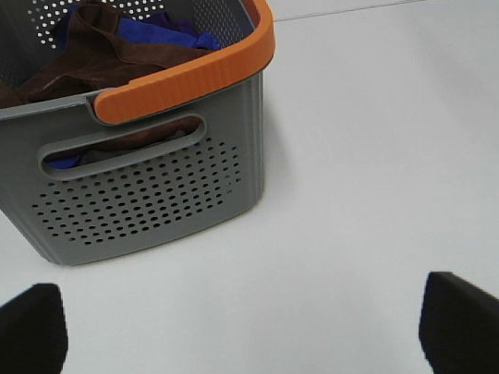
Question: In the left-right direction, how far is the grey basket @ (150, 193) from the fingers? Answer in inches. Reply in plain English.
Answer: The side-to-side move that centers the gripper on the grey basket @ (150, 193) is 2.8 in to the left.

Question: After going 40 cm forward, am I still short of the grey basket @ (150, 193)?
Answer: No.

